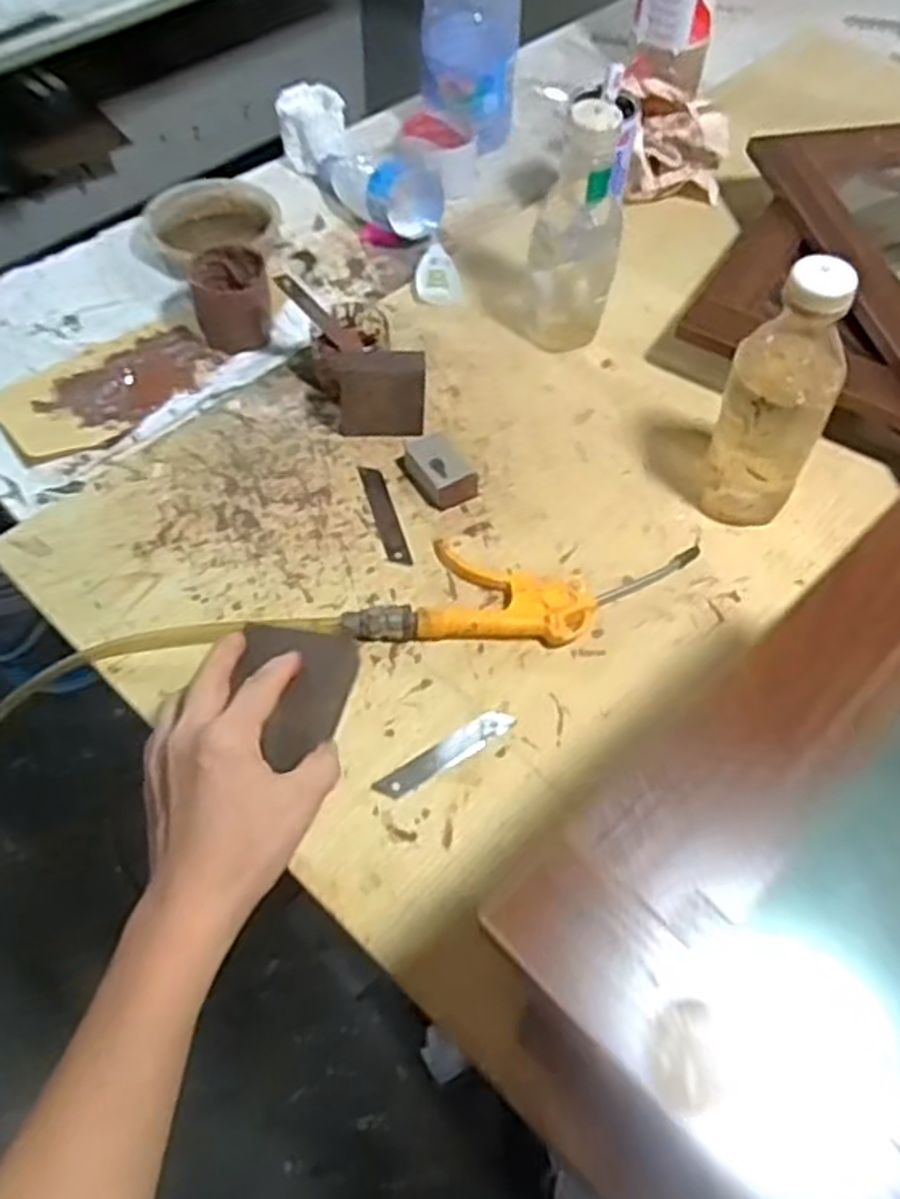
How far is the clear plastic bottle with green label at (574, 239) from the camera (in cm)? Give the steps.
Endpoints: (599, 97), (556, 351)
Real size: about 20.8 cm
Size in pixels = sqrt((599 - 556)^2 + (351 - 97)^2) = 258 px
Focal length: about 920 px
Distance = focal length * real size / size in pixels = 920 * 20.8 / 258 = 74.2 cm
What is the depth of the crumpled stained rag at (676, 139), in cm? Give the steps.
Endpoints: (649, 76), (649, 202)
Real size: about 12.9 cm
Size in pixels = 202 - 76 = 126 px
Distance = focal length * real size / size in pixels = 920 * 12.9 / 126 = 94.2 cm
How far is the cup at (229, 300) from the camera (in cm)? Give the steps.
Endpoints: (229, 245), (229, 356)
Real size: about 9.6 cm
Size in pixels = 356 - 245 = 111 px
Distance = focal length * real size / size in pixels = 920 * 9.6 / 111 = 79.6 cm
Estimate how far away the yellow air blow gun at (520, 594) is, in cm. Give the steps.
Endpoints: (339, 628), (698, 545)
Real size: about 26.2 cm
Size in pixels = sqrt((698 - 339)^2 + (628 - 545)^2) = 368 px
Distance = focal length * real size / size in pixels = 920 * 26.2 / 368 = 65.5 cm
